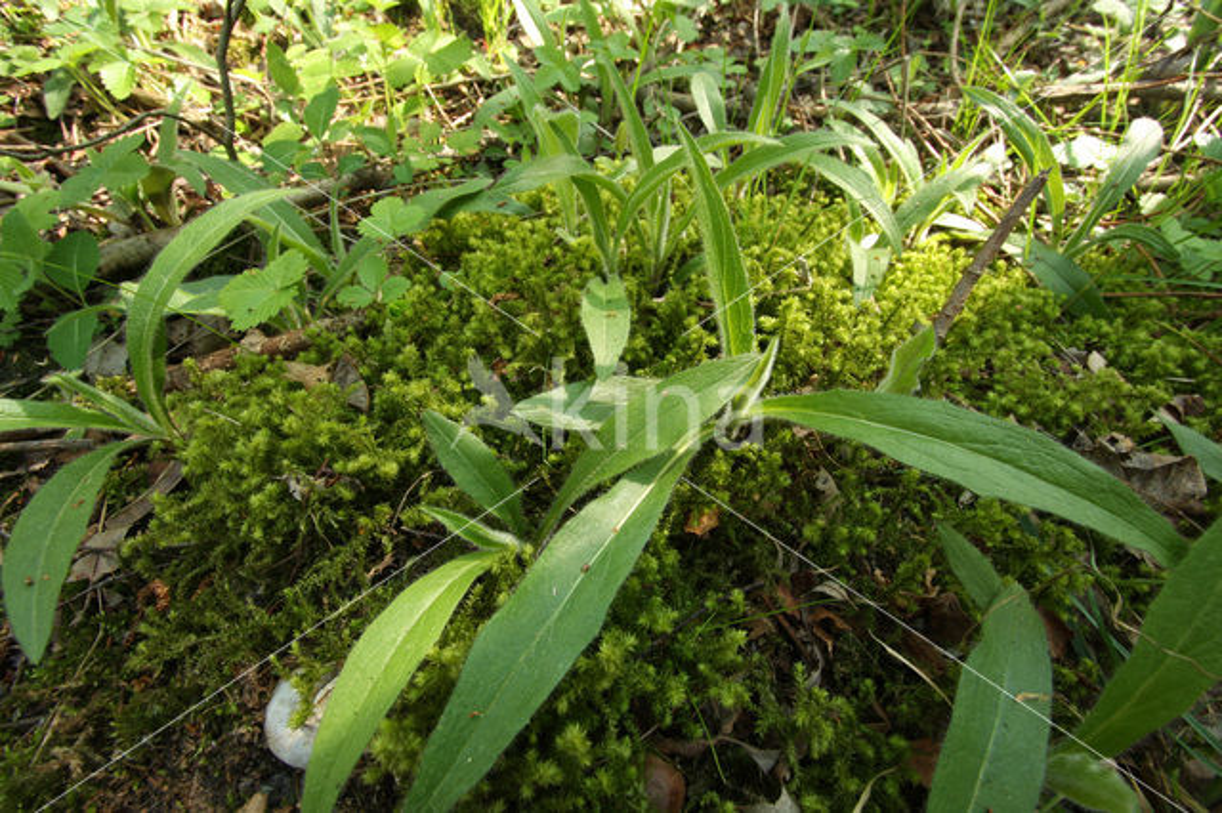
Prompt: What's the camera's distance to point (795, 537)?
(a) 44 cm (b) 16 cm (c) 71 cm (d) 27 cm
Response: d

Prompt: What's the 3D distance the green leaf @ (988, 458) to the white snail shell @ (289, 735)?
(a) 25 cm (b) 50 cm (c) 100 cm
Response: a

Prompt: how far away is the green leaf @ (988, 458) from the camera in this shot
(a) 45 cm (b) 10 cm (c) 21 cm
Response: c

Prompt: From the camera, how far is the dead twig @ (986, 256)?
(a) 29 cm (b) 50 cm
Response: a

Prompt: For this image, is point (104, 626) less than 50 cm away from the camera?
(a) Yes (b) No
Response: a

Prompt: What's the camera depth reading for the white snail shell?
(a) 52 cm (b) 34 cm (c) 22 cm (d) 79 cm
Response: c

